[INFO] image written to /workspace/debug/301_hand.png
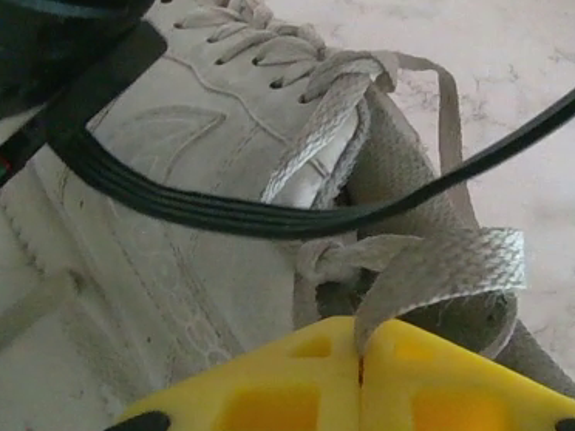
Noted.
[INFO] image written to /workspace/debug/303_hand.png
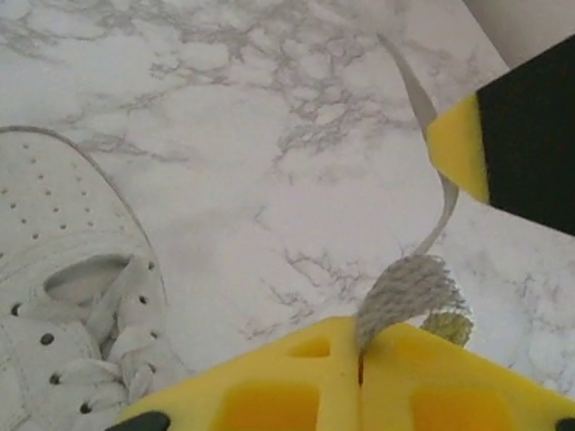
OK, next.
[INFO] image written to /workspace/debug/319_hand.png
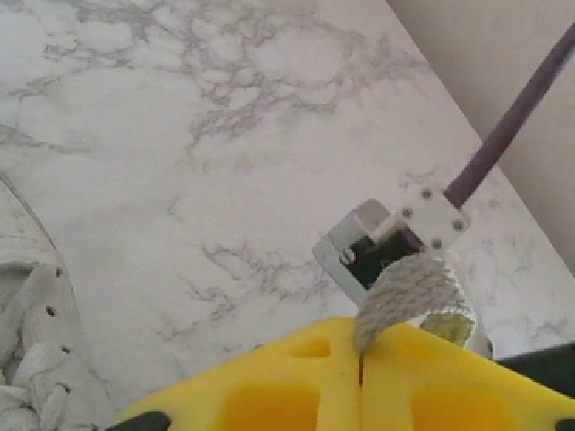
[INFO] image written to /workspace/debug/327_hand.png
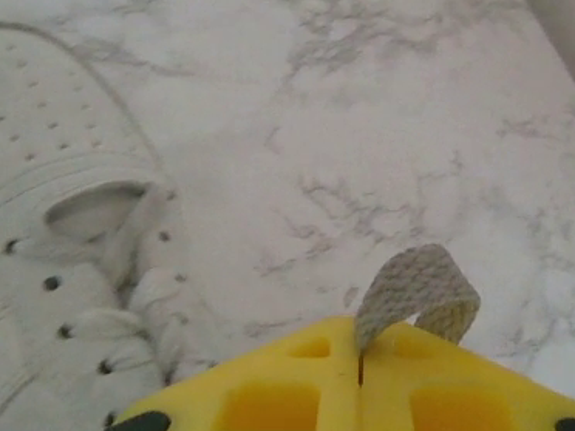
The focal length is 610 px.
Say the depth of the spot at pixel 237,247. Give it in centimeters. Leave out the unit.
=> 27.4
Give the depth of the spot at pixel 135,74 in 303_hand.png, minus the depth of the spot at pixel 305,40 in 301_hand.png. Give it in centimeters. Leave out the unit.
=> 20.4
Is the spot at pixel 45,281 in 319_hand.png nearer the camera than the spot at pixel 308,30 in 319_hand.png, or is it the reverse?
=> spot at pixel 45,281 in 319_hand.png
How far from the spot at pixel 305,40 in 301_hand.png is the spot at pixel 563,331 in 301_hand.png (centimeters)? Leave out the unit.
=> 21.2
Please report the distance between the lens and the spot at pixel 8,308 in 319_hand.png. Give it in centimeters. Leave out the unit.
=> 18.3
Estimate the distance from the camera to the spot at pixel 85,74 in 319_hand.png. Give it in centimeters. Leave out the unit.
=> 34.3
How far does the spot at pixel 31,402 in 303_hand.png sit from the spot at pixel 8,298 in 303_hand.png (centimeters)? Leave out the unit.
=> 3.3
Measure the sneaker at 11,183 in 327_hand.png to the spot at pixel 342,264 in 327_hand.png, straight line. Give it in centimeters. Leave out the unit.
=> 17.4
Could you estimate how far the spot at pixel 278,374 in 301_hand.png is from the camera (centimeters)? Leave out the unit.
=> 7.6
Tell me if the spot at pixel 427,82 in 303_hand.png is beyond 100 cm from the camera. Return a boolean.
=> false
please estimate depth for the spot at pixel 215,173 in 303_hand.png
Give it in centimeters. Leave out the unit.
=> 34.9
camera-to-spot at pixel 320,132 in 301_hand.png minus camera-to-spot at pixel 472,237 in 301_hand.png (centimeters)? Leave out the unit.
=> 4.7
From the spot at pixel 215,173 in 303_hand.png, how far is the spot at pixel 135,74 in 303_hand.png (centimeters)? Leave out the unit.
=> 7.4
